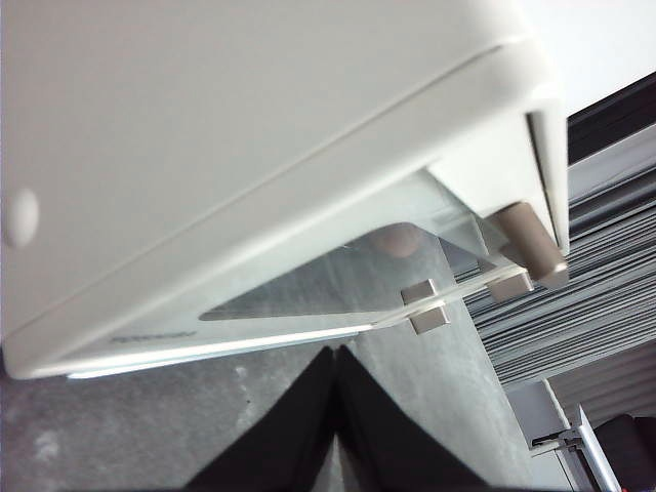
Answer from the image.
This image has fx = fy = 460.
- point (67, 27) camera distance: 15.4 centimeters
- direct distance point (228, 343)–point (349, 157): 16.9 centimeters
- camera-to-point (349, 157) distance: 10.3 centimeters
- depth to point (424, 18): 9.6 centimeters
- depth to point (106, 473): 19.6 centimeters
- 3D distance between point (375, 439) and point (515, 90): 7.0 centimeters
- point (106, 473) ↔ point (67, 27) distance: 17.3 centimeters
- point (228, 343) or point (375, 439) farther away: Point (228, 343)
